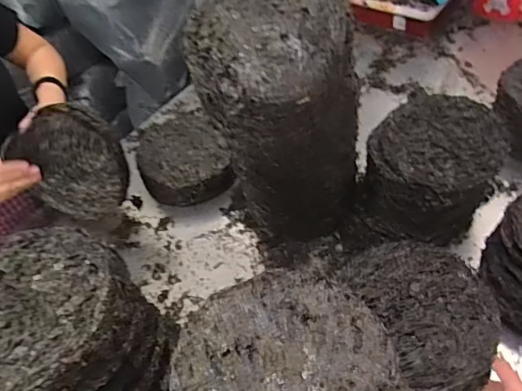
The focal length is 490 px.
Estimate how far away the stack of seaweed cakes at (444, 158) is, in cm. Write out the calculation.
Endpoints: (434, 93), (434, 243)
Real size ≈ 25.9 cm
Size in pixels = 243 − 93 = 150 px
Depth = focal length × real size / size in pixels = 490 × 25.9 / 150 = 84.6 cm
